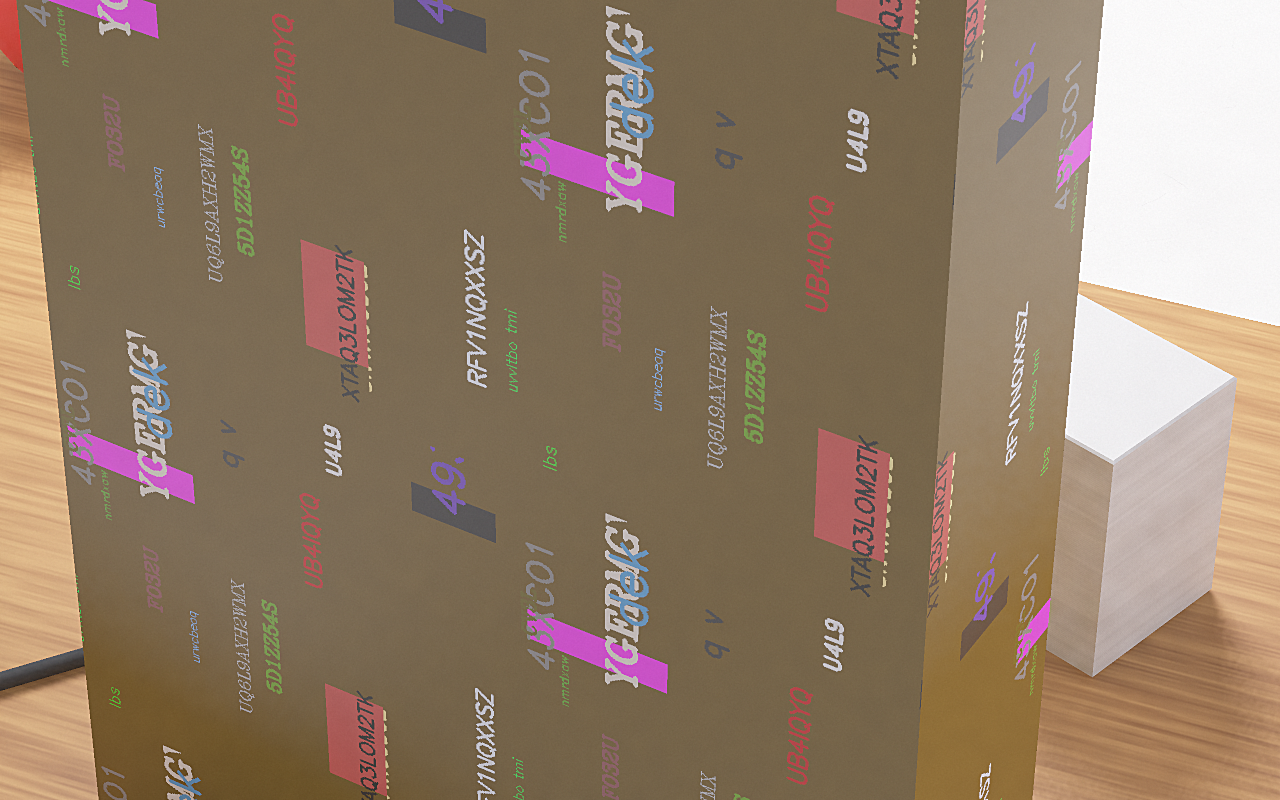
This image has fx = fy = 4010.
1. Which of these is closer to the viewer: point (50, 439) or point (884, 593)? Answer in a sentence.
Of point (50, 439) and point (884, 593), the shallower in depth is point (884, 593).
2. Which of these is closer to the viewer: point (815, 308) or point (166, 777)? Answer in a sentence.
Of point (815, 308) and point (166, 777), the shallower in depth is point (815, 308).
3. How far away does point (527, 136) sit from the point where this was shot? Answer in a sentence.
The camera is separated from point (527, 136) by 75.4 centimeters.
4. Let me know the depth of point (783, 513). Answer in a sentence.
From the viewpoint of this photo, point (783, 513) is 77.1 centimeters away.
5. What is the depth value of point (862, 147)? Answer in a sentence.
The photo places point (862, 147) at a depth of 71.2 centimeters.
